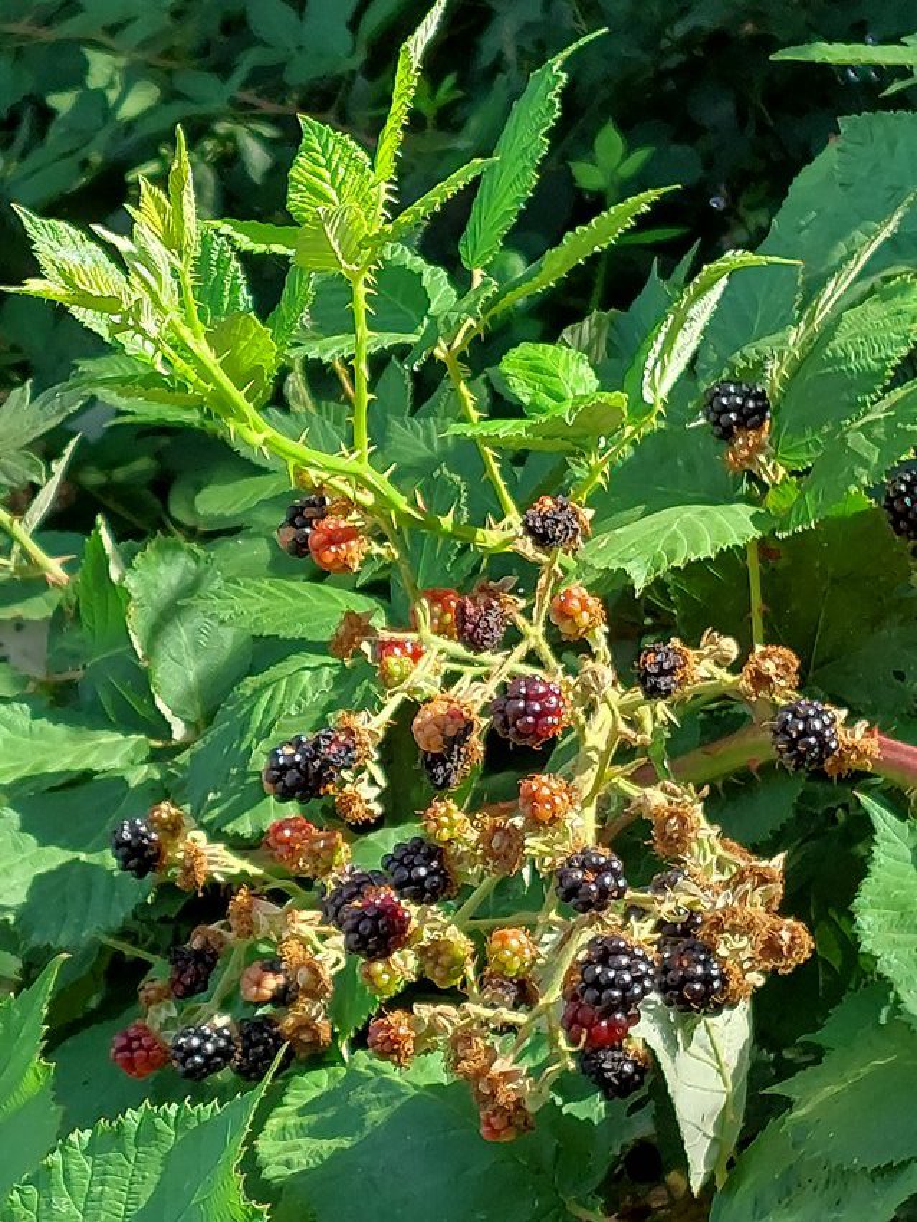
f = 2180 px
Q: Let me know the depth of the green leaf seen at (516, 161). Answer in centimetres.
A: 58.4 centimetres.
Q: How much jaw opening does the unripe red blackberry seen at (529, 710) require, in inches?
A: 0.7 inches.
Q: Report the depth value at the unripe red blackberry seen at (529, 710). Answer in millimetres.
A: 527 millimetres.
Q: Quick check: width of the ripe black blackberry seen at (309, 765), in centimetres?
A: 1.6 centimetres.
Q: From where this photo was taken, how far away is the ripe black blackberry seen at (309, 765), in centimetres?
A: 54.5 centimetres.
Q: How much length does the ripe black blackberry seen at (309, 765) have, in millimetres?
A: 26 millimetres.
